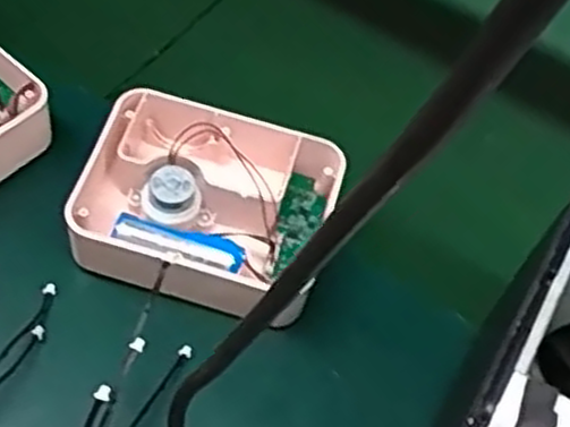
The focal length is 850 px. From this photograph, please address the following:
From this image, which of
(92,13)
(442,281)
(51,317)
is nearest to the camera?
(51,317)

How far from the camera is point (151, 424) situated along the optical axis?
40.3cm

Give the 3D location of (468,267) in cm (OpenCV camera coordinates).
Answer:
(10.6, 3.1, 49.9)

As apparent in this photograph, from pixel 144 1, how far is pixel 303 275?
0.747 meters

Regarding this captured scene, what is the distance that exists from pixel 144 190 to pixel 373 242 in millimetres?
130

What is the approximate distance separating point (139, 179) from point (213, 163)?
0.057m

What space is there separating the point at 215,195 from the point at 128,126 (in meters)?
0.062

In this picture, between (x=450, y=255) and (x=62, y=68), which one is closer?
(x=450, y=255)

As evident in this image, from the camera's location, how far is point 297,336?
0.434 meters

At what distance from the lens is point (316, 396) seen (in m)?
0.423

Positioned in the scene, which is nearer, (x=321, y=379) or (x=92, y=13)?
(x=321, y=379)

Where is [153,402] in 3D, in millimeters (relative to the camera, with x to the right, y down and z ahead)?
(-63, 91, 403)

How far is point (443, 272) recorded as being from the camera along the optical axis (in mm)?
487

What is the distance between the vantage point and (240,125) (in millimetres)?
462

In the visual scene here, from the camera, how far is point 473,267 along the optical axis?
0.502 meters

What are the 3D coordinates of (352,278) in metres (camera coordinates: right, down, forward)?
(0.036, 0.035, 0.461)

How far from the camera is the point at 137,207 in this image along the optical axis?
1.456ft

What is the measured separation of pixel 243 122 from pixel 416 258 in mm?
123

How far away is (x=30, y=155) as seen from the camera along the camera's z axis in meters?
0.463

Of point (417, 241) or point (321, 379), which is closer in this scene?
point (321, 379)

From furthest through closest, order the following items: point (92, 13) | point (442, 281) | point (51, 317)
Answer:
point (92, 13) > point (442, 281) > point (51, 317)

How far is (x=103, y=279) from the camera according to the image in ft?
1.442

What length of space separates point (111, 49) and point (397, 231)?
533mm
